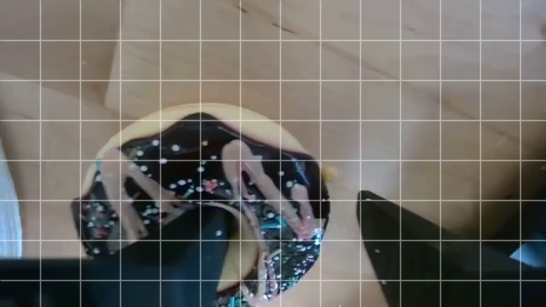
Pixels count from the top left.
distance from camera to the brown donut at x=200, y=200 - 7.9 cm
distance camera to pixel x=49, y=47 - 7.9 cm
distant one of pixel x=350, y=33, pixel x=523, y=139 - Pixel x=523, y=139
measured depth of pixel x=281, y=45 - 8.9 cm
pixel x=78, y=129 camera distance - 9.1 cm
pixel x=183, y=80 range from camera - 8.9 cm
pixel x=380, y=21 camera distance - 9.0 cm
